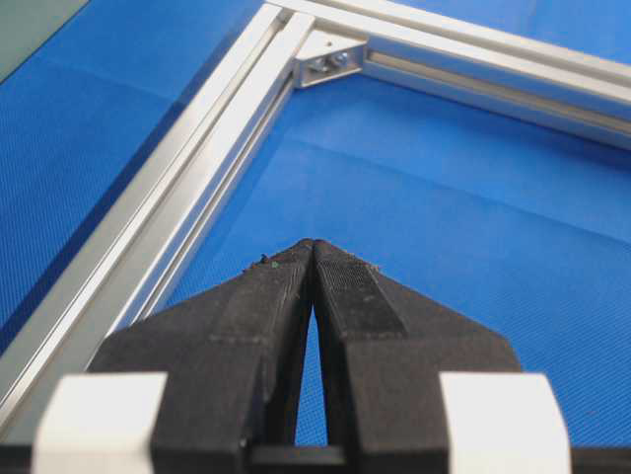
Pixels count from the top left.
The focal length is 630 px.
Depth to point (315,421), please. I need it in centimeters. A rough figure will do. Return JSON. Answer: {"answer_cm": 22}
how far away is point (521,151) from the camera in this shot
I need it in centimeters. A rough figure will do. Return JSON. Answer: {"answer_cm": 31}
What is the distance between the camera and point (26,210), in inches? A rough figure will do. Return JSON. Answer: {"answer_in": 11}
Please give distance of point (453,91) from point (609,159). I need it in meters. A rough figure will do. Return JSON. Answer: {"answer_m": 0.08}
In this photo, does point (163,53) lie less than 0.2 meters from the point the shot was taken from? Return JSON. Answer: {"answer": false}
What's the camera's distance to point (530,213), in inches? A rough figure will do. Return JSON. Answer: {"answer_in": 11}
